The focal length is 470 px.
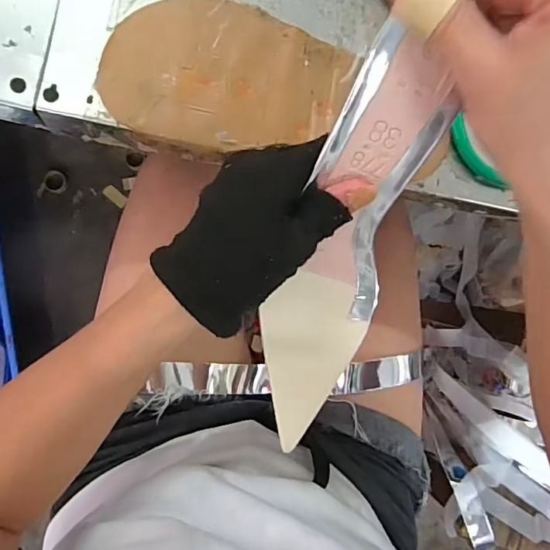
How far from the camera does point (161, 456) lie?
1.236 ft

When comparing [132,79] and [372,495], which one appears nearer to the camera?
[132,79]

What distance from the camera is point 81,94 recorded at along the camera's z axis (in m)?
0.33

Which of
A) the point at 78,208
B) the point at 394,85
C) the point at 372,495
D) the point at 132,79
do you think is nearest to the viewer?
the point at 394,85

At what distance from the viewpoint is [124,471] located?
1.252 ft

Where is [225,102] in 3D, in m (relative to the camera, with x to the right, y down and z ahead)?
(-0.035, -0.123, 0.335)

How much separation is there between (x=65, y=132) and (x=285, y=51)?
17.3 centimetres

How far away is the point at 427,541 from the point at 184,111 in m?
1.19

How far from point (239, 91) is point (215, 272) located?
0.16 metres

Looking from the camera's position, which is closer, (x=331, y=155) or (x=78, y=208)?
(x=331, y=155)

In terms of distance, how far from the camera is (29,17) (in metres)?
0.33

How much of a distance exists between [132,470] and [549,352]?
1.023 feet

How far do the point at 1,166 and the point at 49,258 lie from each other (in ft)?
0.72

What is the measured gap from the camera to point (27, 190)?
1017 mm

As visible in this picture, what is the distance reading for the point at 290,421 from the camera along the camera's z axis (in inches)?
11.50

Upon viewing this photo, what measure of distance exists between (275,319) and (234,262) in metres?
0.06

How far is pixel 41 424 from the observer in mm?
252

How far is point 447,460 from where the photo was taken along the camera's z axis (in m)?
0.64

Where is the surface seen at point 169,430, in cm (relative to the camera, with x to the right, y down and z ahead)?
(-9.4, 13.8, 41.8)

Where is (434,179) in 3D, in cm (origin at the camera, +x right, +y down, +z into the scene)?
(12.0, -7.2, 35.4)

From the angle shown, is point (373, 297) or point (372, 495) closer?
point (373, 297)

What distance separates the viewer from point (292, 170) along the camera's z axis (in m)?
0.24

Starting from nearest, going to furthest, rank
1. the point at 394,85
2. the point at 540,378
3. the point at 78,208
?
1. the point at 394,85
2. the point at 540,378
3. the point at 78,208
